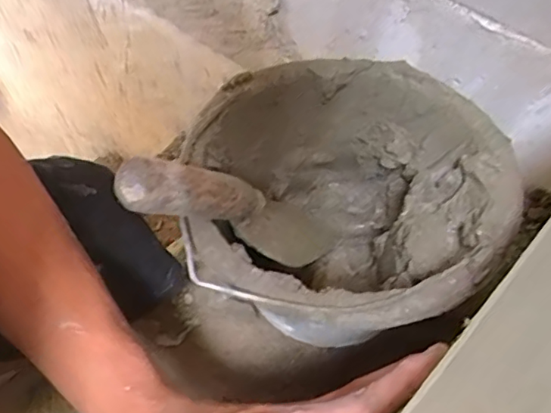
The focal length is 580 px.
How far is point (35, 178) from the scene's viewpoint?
35.4 cm

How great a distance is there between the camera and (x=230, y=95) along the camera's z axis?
0.48m

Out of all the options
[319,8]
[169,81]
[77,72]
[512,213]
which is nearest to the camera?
[512,213]

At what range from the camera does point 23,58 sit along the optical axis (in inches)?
51.83

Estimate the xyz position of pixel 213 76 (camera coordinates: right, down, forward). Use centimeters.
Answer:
(-9.1, -19.3, 84.7)

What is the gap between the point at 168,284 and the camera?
465mm

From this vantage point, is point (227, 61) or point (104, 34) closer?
point (227, 61)

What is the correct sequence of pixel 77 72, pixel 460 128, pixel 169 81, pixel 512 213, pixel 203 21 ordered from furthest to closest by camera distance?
pixel 77 72 > pixel 169 81 > pixel 203 21 > pixel 460 128 > pixel 512 213

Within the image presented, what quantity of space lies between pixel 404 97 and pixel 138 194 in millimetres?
284

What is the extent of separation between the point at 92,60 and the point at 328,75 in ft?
2.32

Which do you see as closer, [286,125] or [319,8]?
[286,125]

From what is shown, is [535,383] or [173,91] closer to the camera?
[535,383]

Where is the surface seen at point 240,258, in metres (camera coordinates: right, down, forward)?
(-0.024, 0.035, 0.393)

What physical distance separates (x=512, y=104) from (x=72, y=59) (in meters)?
0.90

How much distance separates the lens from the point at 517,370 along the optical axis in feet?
0.92

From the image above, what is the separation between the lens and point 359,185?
57.0 centimetres

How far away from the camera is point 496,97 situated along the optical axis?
1.888 feet

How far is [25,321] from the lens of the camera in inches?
12.88

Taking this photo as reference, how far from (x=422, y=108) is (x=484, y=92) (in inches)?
4.36

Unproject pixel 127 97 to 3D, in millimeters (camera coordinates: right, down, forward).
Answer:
(-282, -207, 1085)

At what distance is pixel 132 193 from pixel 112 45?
2.425 ft

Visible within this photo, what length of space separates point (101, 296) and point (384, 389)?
172 mm

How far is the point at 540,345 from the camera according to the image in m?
0.28
